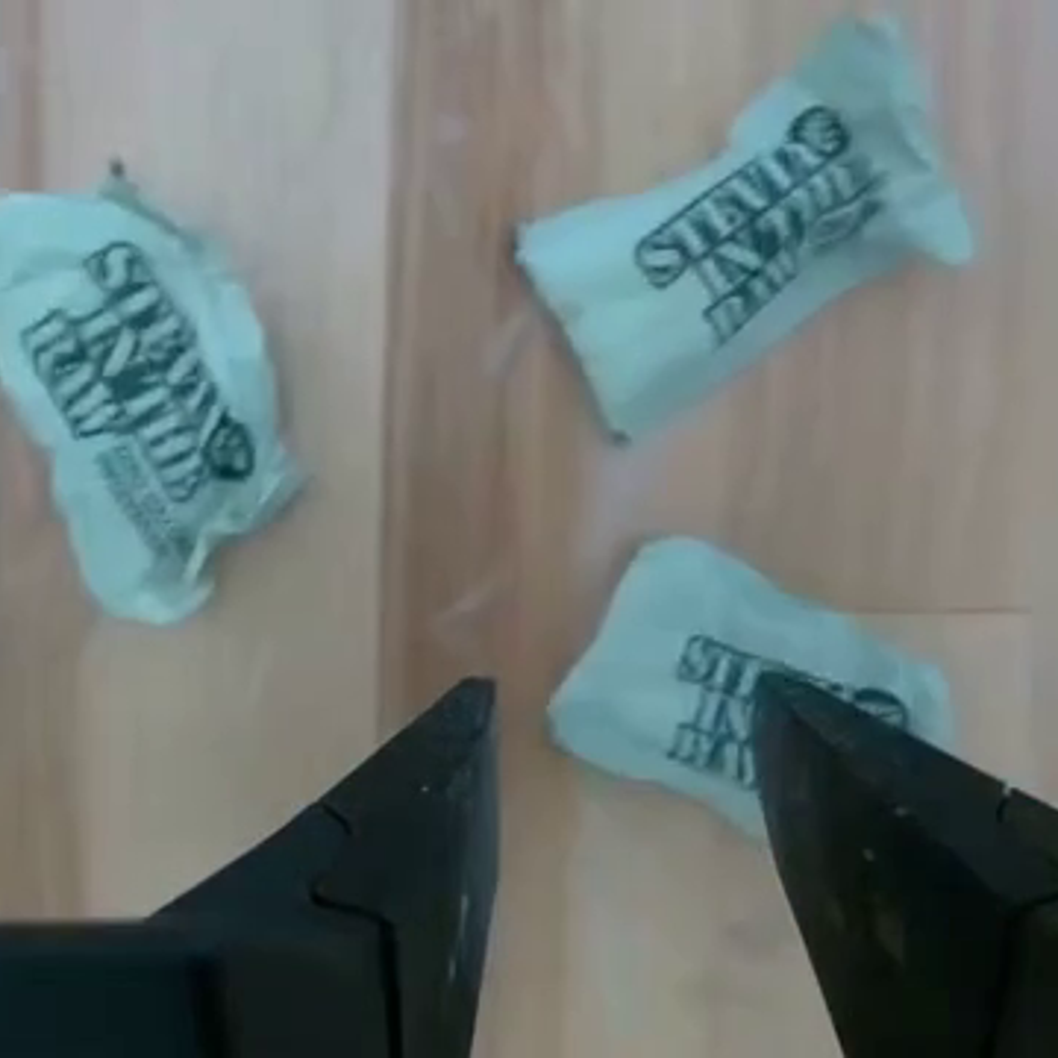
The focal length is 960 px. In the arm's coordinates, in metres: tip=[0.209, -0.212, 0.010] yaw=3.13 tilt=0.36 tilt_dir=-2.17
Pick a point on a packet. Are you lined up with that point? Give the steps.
Packet: at (686, 268)
Where the gripper would land: (589, 681)
Gap right in the picture ≈ 0.011 m
Gap up in the picture ≈ 0.053 m
Picture right, in the arm's axes = (cos(yaw), sin(yaw)) = (cos(3.13), sin(3.13)) = (-1.000, 0.012)
Picture up, in the arm's axes = (-sin(yaw), cos(yaw)) = (-0.012, -1.000)
Move = gap right × picture right + gap up × picture up = 0.011 × (-1.000, 0.012) + 0.053 × (-0.012, -1.000) = (-0.012, -0.053) m
Goal = tip + move = (0.209, -0.212) + (-0.012, -0.053) = (0.197, -0.265) m
Distance to move = √((-0.012)² + (-0.053)²) = 0.054 m
Lined up (within 0.02 m)? 0.054 ≥ 0.02, so no
